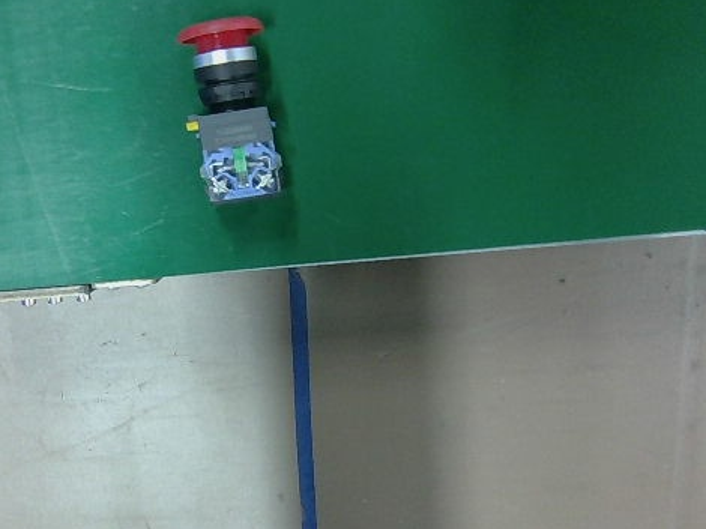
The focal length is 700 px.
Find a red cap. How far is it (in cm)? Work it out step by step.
Position in the image: (217, 33)
Endpoints: (179, 40), (262, 27)
Span in pixels = √((262 - 179)² + (40 - 27)²) = 84 px
Physical span ≈ 3.9 cm
Depth = focal length · physical span / span in pixels = 700 · 3.9 / 84 = 32.5 cm
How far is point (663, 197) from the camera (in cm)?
34.2
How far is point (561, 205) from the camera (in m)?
0.343
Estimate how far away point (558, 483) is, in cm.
44.9
